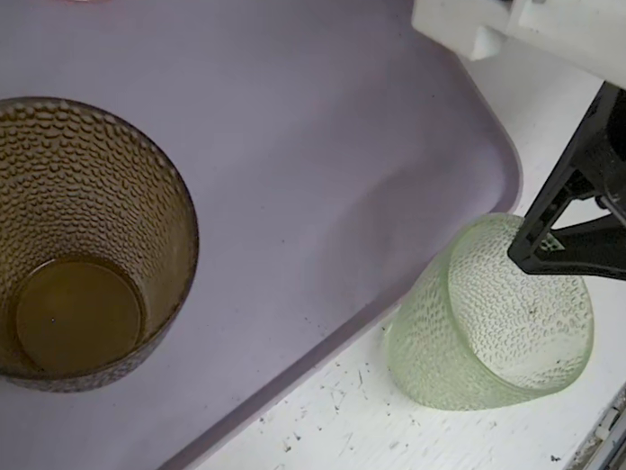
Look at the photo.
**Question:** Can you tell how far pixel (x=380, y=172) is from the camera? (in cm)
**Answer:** About 33.1 cm from the camera.

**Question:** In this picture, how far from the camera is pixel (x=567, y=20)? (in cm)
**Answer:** Somewhere near 17.8 cm.

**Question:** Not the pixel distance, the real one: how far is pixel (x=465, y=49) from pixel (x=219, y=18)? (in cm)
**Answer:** Looks like 17.2 cm.

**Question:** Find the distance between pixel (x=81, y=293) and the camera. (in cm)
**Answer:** 26.7 cm from the camera.

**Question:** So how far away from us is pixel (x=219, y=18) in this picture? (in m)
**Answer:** 0.334 m or so.

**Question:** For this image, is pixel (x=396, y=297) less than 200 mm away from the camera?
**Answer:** no

